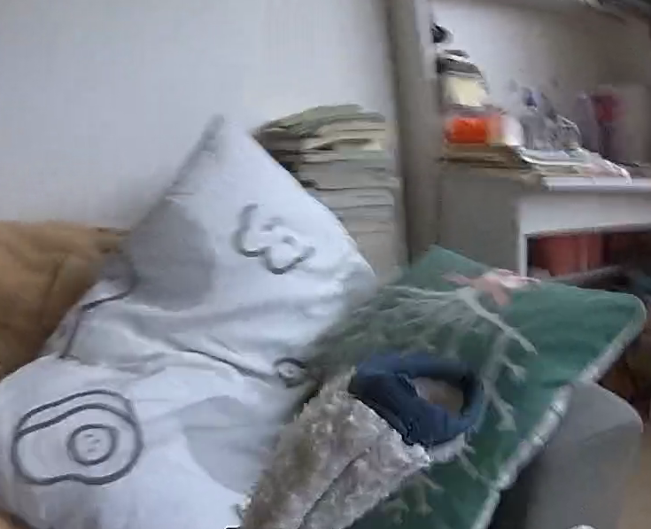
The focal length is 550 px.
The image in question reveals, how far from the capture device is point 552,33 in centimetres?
135.0

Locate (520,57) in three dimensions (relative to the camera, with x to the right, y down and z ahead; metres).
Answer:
(0.508, -0.566, 1.300)

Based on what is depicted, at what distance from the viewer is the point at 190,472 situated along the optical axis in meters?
0.497

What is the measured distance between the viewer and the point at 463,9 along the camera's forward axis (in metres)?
1.214

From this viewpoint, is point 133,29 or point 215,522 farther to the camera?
point 133,29

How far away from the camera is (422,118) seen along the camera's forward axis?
1108mm

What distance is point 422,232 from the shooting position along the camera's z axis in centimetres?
115.8

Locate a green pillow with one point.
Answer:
(494,384)

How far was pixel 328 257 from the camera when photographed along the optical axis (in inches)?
30.07

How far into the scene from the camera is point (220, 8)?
999mm

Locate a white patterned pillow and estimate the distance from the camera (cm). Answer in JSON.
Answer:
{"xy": [166, 366], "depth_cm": 62.0}

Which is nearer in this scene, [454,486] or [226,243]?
[454,486]

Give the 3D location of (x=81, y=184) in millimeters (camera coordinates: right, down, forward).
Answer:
(-441, -166, 934)

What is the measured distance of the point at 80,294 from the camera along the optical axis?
82.2cm

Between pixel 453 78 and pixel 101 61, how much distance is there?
69.2 cm

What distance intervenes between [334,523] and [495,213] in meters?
0.952

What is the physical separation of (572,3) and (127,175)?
1308 millimetres

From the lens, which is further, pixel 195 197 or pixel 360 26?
pixel 360 26

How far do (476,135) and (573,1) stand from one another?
2.438ft
